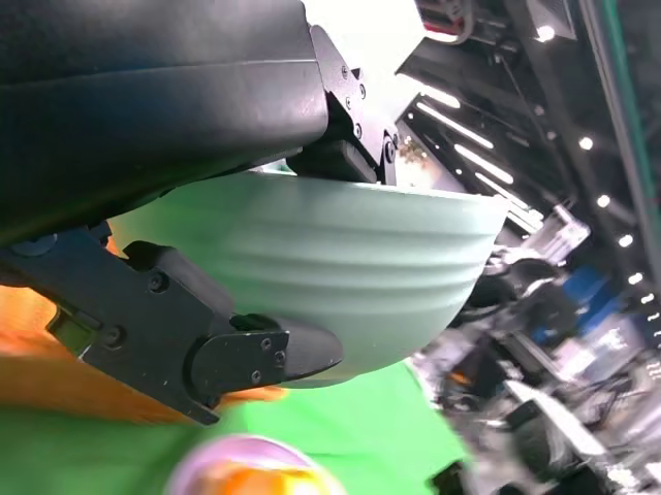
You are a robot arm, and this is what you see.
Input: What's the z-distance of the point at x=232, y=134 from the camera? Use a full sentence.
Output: Seen from the camera, the point at x=232, y=134 lies at a depth of 9 cm.
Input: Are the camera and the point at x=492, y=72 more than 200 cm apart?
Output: Yes
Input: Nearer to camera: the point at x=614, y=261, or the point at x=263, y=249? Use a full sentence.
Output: For the point at x=614, y=261 versus the point at x=263, y=249, closer to the camera is the point at x=263, y=249.
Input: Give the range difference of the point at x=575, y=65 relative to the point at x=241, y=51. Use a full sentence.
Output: The depth gap between the point at x=241, y=51 and the farther point at x=575, y=65 is 379 cm.
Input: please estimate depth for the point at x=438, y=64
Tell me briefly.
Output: The point at x=438, y=64 is at a depth of 541 cm.
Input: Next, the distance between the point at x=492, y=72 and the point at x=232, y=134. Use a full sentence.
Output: Measured in 3D, the distance from the point at x=492, y=72 to the point at x=232, y=134 is 552 cm.
